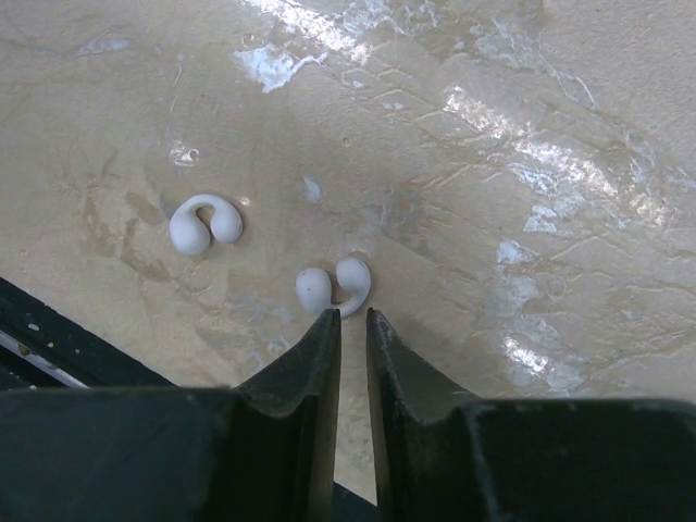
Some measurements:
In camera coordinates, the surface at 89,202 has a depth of 18.2 cm.
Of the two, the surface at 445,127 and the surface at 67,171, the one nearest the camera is the surface at 445,127.
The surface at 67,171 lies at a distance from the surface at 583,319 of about 21.6 cm.
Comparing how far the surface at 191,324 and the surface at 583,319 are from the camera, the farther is the surface at 191,324.
